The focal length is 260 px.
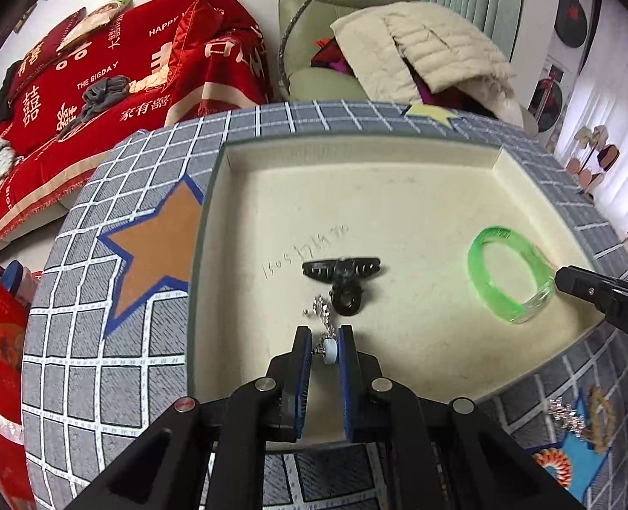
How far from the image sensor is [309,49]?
77.4 cm

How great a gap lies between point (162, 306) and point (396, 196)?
0.19 m

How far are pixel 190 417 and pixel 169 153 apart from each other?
0.29 m

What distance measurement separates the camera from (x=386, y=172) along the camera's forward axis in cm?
22.1

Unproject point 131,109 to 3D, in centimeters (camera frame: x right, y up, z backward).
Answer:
(-66.2, 53.2, -67.1)

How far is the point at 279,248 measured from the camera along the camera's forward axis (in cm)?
16.7

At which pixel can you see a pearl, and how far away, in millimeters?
(328, 338), 125 millimeters

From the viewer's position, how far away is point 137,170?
239 millimetres

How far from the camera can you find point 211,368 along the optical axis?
4.17 inches

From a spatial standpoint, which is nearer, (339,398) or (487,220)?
(339,398)

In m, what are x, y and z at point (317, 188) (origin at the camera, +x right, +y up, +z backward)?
(0.002, 0.053, -0.204)

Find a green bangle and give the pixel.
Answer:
[508,280]

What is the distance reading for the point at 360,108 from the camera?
31.8 cm

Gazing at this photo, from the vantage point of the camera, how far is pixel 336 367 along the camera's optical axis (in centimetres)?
12.1

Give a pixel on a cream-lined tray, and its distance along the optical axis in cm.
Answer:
(221, 163), 18.2 cm

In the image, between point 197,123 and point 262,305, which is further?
point 197,123

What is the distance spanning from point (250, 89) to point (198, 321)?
0.79m

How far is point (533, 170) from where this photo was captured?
264mm

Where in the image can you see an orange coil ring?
(554, 462)

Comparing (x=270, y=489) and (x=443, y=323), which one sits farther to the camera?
(x=443, y=323)

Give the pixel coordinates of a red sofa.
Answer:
(109,82)

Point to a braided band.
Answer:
(599,419)

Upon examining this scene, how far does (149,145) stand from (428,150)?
0.33m
